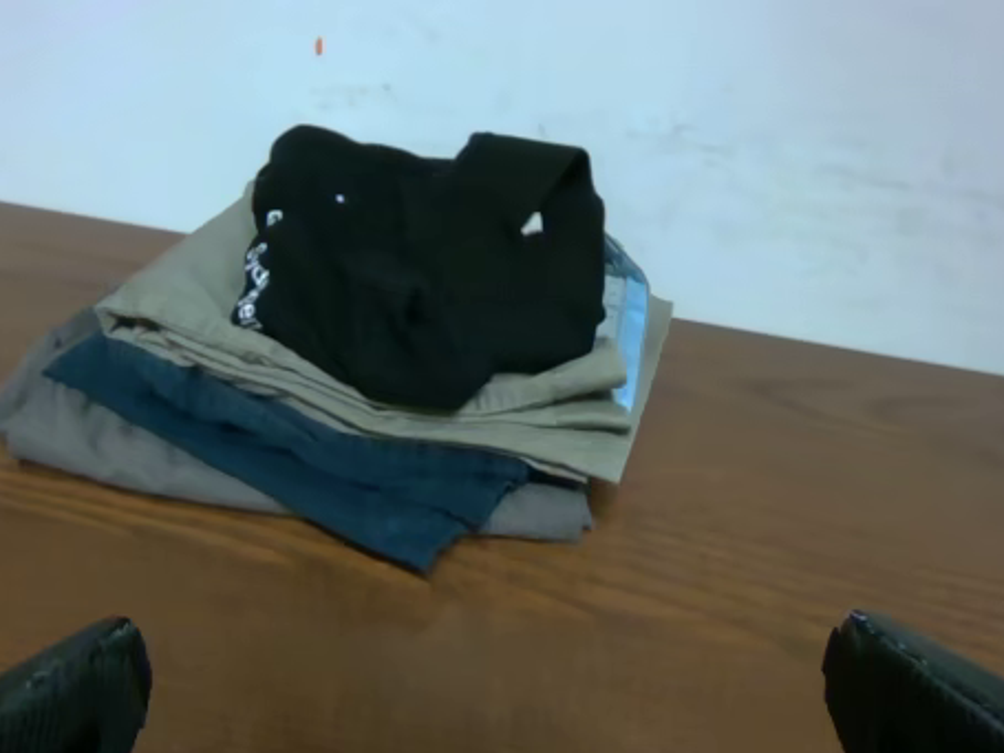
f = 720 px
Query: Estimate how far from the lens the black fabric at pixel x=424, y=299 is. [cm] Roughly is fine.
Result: 34cm
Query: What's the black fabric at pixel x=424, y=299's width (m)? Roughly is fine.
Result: 0.18m
